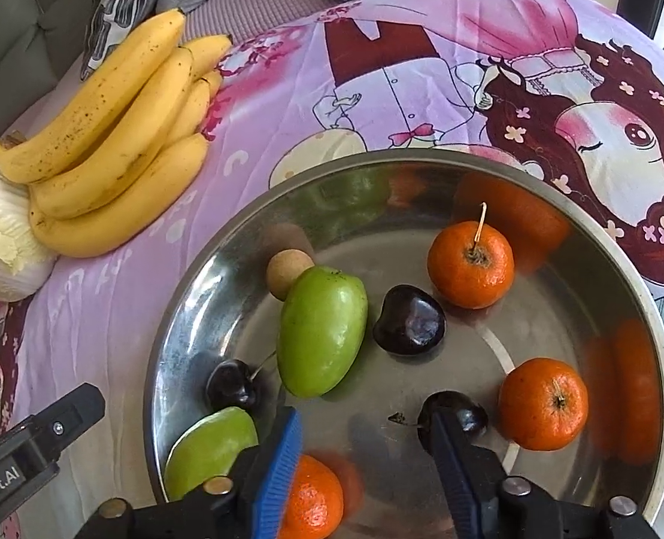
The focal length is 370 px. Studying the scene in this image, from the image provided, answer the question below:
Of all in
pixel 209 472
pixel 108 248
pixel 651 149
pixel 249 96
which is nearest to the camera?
pixel 209 472

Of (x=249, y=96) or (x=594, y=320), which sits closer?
(x=594, y=320)

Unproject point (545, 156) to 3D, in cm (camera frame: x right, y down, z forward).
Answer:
(11.4, -6.6, 17.2)

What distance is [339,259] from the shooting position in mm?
188

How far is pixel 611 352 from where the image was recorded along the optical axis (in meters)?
0.12

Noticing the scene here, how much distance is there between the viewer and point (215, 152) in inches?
10.32

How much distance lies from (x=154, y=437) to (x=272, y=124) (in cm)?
21.4

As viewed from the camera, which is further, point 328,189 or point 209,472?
point 328,189

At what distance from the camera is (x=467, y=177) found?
0.515ft

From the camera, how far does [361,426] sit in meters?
0.15

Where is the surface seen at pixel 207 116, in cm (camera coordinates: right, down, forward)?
(-10.9, -13.6, 29.0)

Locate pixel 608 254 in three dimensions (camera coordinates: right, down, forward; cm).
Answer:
(11.2, -1.0, 12.0)

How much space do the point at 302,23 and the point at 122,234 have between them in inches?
10.46

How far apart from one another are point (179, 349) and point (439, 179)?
151 mm

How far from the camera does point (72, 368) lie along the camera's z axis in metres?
0.23

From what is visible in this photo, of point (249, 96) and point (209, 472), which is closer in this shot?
point (209, 472)

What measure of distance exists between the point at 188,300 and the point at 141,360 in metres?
0.07

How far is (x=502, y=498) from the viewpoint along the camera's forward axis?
0.06 meters

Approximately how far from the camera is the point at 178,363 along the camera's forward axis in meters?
0.17

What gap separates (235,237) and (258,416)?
9.0cm

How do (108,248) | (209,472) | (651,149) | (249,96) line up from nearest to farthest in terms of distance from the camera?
1. (209,472)
2. (651,149)
3. (108,248)
4. (249,96)

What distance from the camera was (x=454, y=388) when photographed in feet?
0.49

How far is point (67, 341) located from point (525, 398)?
0.31 meters
